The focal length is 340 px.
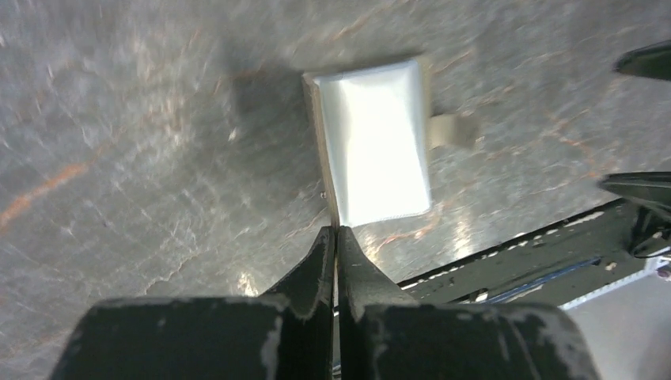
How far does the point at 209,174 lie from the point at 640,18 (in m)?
0.33

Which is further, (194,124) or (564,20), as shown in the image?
(564,20)

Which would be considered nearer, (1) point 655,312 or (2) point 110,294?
(2) point 110,294

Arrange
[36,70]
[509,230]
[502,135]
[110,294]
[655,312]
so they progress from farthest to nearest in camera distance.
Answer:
[655,312] → [509,230] → [502,135] → [110,294] → [36,70]

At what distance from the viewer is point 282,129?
0.676ft

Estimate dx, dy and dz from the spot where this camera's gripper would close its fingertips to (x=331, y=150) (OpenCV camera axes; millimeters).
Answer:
(-4, -42, 53)

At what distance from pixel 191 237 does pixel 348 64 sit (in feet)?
0.48

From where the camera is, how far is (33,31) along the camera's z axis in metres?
0.15

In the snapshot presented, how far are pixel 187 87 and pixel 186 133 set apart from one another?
0.99 inches

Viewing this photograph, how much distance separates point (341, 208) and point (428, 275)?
13.0 centimetres

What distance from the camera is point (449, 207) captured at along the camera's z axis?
273 millimetres

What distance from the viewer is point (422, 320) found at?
0.106ft

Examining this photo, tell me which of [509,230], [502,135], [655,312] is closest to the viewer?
[502,135]

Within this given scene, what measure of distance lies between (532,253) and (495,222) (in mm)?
72

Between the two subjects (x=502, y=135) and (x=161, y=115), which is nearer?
(x=161, y=115)

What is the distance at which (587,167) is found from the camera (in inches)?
11.92

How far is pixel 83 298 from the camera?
21.4 cm

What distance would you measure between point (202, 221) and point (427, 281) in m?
0.20

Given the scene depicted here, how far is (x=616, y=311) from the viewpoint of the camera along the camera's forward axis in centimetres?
43.4

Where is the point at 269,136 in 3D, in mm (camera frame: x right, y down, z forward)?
(-43, -33, 205)

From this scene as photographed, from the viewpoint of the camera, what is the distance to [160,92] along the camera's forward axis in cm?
17.8

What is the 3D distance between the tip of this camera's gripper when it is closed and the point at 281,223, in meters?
0.09

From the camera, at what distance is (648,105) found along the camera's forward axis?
0.959 feet

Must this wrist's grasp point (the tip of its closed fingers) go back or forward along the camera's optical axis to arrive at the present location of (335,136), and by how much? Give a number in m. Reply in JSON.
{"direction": "forward", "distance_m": 0.049}

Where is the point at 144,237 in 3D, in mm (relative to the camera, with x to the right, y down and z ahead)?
(-121, 28, 209)

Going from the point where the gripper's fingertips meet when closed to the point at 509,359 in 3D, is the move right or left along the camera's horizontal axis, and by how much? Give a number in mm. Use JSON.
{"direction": "right", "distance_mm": 17}

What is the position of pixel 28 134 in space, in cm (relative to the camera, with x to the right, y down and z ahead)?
(-15.6, -2.8, 16.9)
